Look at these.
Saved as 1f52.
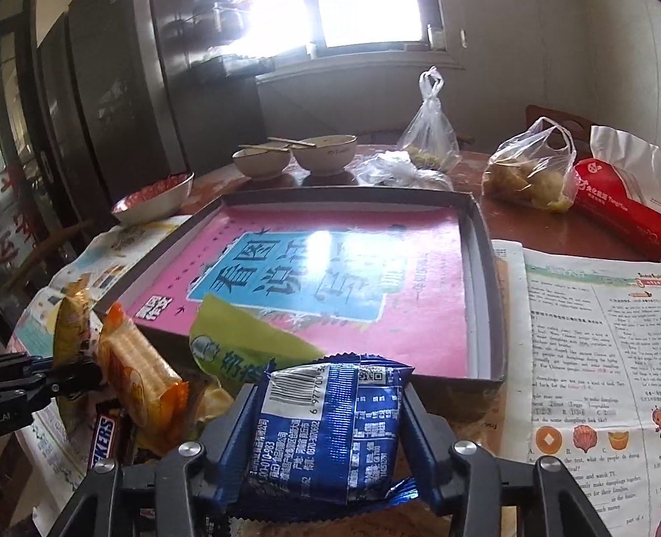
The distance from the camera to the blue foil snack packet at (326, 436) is 3.5 inches.
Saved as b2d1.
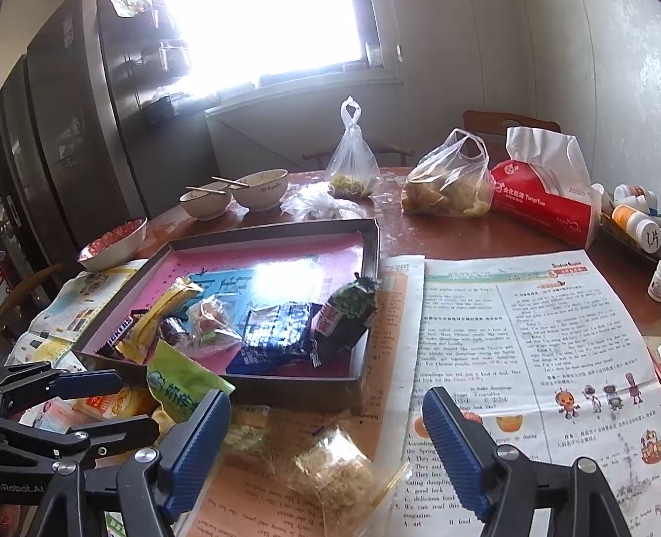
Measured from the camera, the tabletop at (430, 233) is 15.4 inches away.
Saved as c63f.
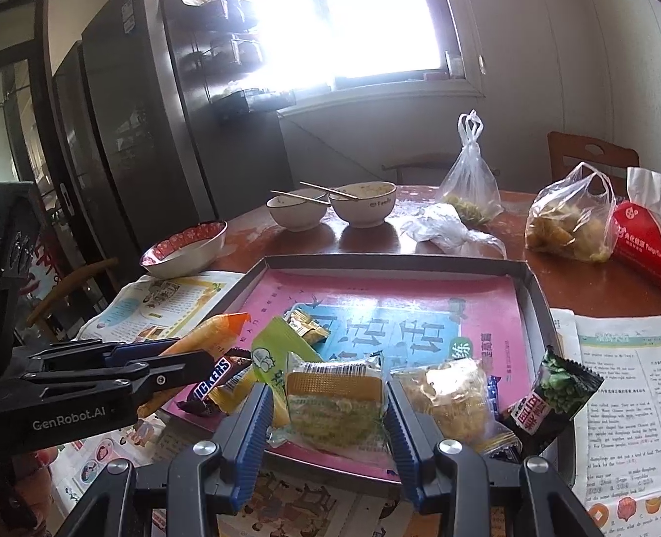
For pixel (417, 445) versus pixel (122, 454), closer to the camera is pixel (417, 445).
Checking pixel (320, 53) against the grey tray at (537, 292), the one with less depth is the grey tray at (537, 292).
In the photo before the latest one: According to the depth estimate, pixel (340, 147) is 21.0 inches from the camera.
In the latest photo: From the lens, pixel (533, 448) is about 4.5 inches away.
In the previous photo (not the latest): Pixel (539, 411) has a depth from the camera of 6.1 inches.
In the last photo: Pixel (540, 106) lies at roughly 34.9 inches from the camera.
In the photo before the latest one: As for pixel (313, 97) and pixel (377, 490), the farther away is pixel (313, 97).
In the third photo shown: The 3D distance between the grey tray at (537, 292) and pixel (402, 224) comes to 11.5 inches.
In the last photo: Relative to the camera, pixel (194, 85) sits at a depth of 32.3 inches.
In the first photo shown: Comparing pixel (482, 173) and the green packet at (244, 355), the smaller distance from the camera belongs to the green packet at (244, 355).
